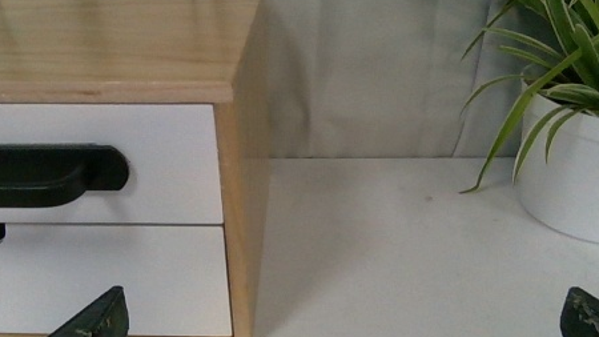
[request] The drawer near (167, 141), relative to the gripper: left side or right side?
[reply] Left
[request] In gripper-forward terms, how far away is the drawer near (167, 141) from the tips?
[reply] Approximately 19.1 cm
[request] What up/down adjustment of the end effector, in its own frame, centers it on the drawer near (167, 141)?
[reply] 6.0 cm down
